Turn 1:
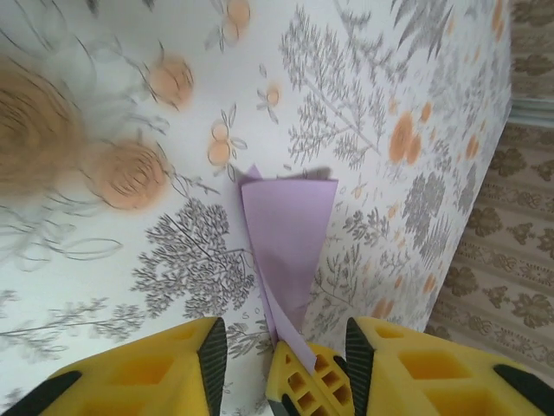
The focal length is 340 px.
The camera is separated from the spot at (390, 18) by nine inches.
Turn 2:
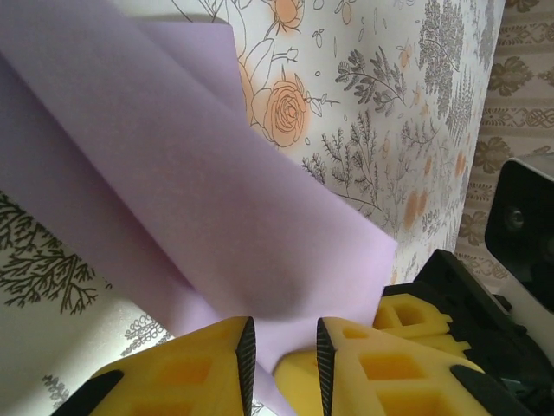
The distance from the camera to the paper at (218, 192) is three inches.
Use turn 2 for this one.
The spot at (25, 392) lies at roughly three inches from the camera.
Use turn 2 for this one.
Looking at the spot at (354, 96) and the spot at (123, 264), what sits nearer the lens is the spot at (123, 264).
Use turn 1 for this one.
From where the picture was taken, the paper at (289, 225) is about eight inches away.
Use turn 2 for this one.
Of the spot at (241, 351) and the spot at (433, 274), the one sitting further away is the spot at (433, 274).
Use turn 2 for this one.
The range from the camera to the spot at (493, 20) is nineteen inches.
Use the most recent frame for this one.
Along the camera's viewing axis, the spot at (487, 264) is twenty-five inches out.
